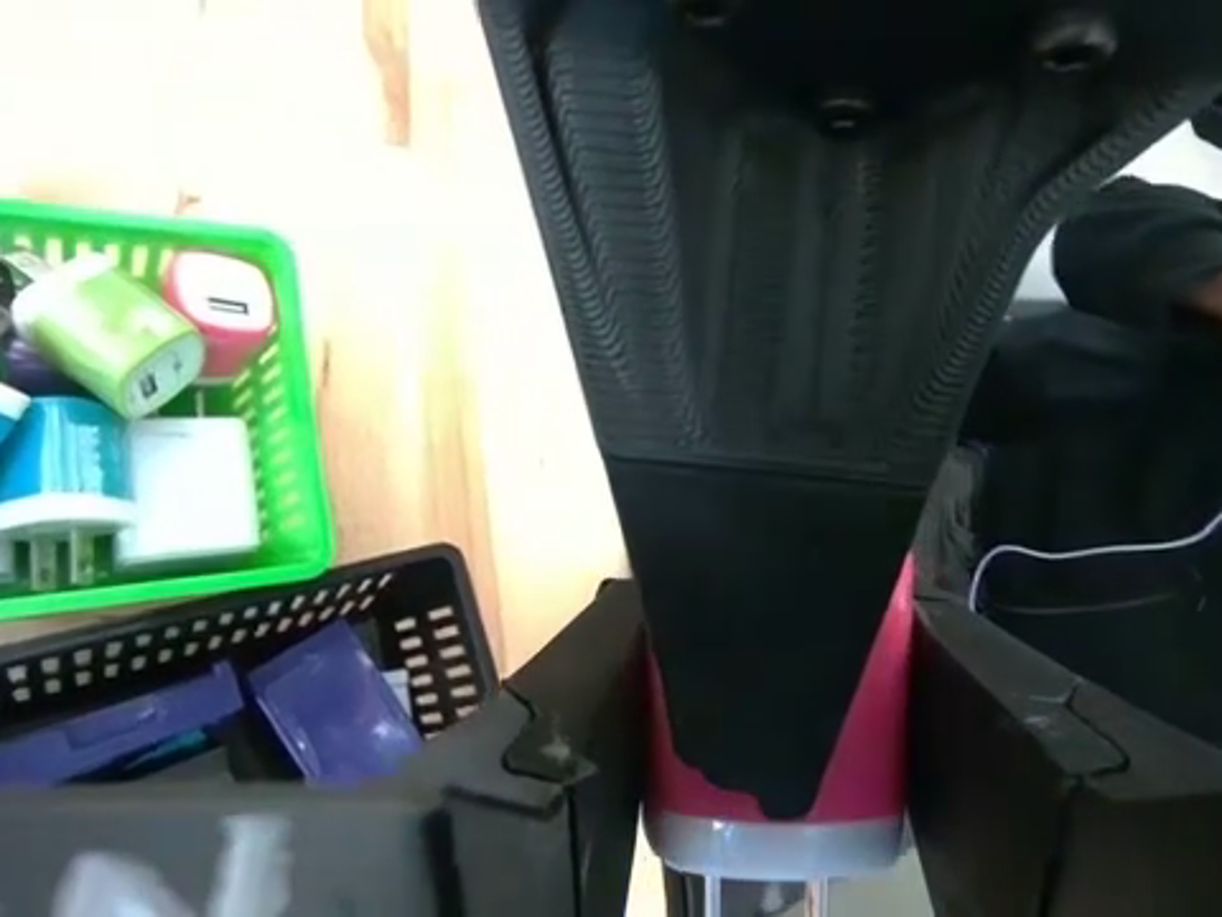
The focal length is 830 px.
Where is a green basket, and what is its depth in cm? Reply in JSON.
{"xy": [266, 398], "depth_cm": 26.8}
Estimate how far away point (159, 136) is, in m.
0.305
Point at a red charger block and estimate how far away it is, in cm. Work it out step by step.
Location: (215, 289)
Edges: (199, 250), (248, 365)
Size in the image = sqrt((248 - 199)**2 + (365 - 250)**2) = 125 px
Actual size ~ 3.7 cm
Depth = focal length * actual size / size in the image = 830 * 3.7 / 125 = 24.6 cm
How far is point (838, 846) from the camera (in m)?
0.083
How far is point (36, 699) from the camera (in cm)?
21.4
